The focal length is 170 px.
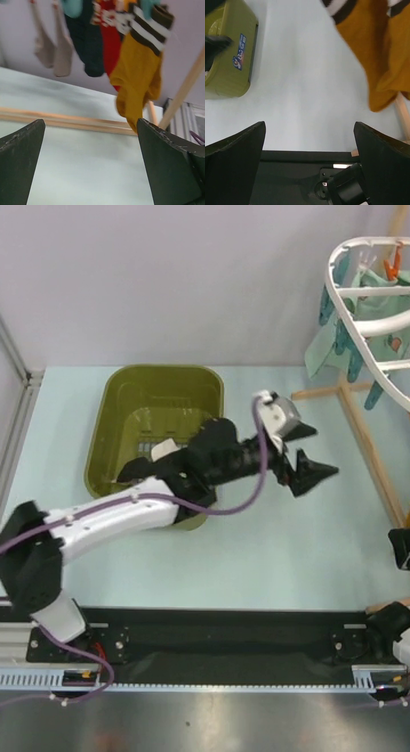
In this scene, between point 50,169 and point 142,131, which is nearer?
point 142,131

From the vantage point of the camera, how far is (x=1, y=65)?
701mm

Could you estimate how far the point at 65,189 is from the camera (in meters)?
0.388

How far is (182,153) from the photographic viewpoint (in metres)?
0.079

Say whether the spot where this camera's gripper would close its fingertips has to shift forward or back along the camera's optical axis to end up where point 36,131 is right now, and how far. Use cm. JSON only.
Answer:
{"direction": "back", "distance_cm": 2.3}

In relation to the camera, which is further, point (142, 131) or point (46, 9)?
point (46, 9)

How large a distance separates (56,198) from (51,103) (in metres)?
0.305

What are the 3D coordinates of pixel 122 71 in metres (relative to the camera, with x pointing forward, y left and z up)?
(0.325, -0.037, 0.061)

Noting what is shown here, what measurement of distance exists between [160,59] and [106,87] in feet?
1.343

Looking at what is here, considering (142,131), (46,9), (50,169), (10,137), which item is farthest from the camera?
(46,9)

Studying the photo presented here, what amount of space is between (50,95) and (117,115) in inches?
9.90

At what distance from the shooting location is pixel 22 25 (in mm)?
575

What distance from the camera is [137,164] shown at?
1.507 ft

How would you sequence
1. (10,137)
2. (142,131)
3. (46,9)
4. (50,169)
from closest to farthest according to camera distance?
(10,137), (142,131), (50,169), (46,9)

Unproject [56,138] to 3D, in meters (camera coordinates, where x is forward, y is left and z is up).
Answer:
(0.481, 0.136, -0.103)

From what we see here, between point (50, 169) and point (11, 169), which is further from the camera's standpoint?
point (50, 169)

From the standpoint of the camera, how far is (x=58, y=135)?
487mm

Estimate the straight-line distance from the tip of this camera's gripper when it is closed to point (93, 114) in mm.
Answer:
414

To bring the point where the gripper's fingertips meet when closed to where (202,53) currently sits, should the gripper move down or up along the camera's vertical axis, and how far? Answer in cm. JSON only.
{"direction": "up", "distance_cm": 11.0}

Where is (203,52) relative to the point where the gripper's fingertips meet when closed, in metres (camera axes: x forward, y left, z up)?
(0.181, -0.205, 0.111)

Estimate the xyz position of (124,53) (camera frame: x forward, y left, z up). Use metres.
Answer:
(0.300, -0.039, 0.088)

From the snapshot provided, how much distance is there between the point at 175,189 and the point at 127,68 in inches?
9.83

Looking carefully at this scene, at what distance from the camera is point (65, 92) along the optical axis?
0.622 m

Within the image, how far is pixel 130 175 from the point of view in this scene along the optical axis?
43.5cm

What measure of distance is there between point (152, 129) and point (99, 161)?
36.3 cm

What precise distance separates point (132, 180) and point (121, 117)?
208mm

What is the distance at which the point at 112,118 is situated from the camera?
0.562m
